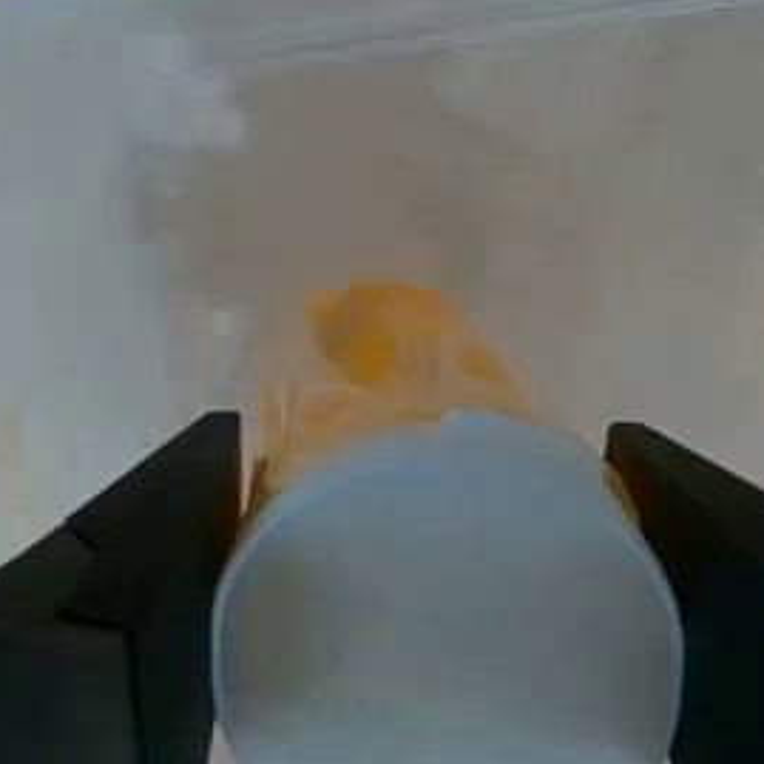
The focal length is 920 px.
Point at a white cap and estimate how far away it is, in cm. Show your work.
Location: (453, 623)
Edge pixels: (214, 612), (674, 612)
Size in the image = 674 − 214 = 460 px
True size ≈ 3.9 cm
Depth = focal length × true size ÷ size in the image = 920 × 3.9 ÷ 460 = 7.8 cm
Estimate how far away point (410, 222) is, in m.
0.175
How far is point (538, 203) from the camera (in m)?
0.176
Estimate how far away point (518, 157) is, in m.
0.173
